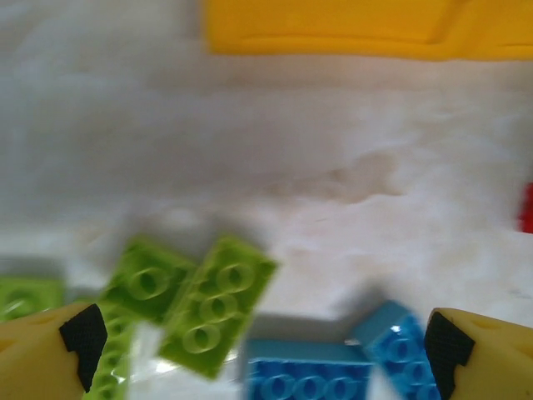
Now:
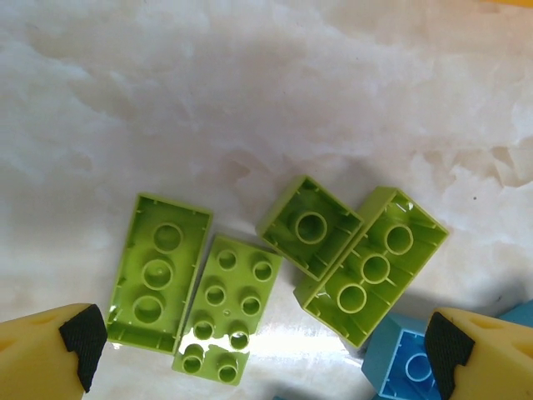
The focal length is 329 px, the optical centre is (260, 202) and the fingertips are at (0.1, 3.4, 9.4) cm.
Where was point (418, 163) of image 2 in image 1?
[259, 200]
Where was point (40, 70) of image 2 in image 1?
out of view
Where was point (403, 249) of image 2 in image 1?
[247, 284]
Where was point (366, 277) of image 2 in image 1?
[213, 317]
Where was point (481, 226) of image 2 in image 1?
[331, 244]
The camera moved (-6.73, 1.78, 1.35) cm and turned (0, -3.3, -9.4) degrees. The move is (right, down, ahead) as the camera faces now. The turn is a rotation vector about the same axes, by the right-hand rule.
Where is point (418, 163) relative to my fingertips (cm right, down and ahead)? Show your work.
In image 1: (259, 200)
Lens distortion: small
With the camera's turn undone = (259, 200) rotated by (0, 3.3, 9.4) degrees = (278, 201)
Disparity in x = 278 − 418 = -140 px
Pixels from centre = 278 − 260 = 18 px
Depth = (focal length × move right − pixels from centre × move ahead) ÷ disparity = (329 × (-6.73) − 18 × 1.35) ÷ (-140) = (-2214.17 − 24.3) ÷ (-140) = -2238.47 ÷ (-140) = 16.0 cm
Right of the camera = (x − centre x) × depth ÷ focal length = (418 − 260) × 16.0 ÷ 329 = 7.7 cm
Down from the camera = (y − centre y) × depth ÷ focal length = (163 − 202) × 16.0 ÷ 329 = -1.9 cm
From the fingertips = (right, down, depth) − fingertips = (7.7, -1.9, 16.0) − (0.1, 3.4, 9.4) = (7.6, -5.3, 6.6) cm
Between the fingers? no
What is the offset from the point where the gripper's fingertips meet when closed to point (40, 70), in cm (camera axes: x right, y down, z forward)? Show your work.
In image 1: out of view, so can't triangulate
Depth ≈ 13.7 cm
Right of the camera ≈ -9.3 cm
Down from the camera ≈ -5.6 cm
From the fingertips = (right, down, depth) − fingertips = (-9.3, -5.6, 13.7) − (0.1, 3.4, 9.4) = (-9.4, -9.0, 4.3) cm
Between the fingers? no
